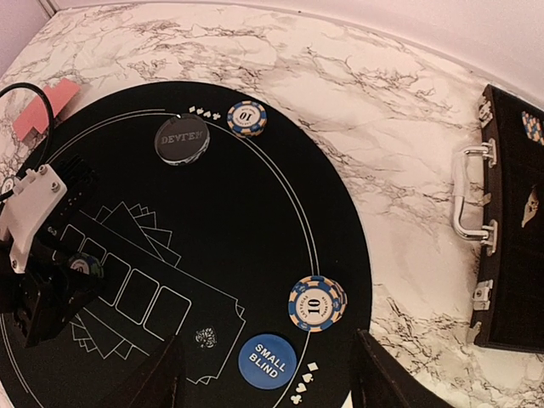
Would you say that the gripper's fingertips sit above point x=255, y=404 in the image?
yes
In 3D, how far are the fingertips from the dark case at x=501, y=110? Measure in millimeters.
roughly 353 mm
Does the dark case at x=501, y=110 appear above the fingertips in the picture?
yes
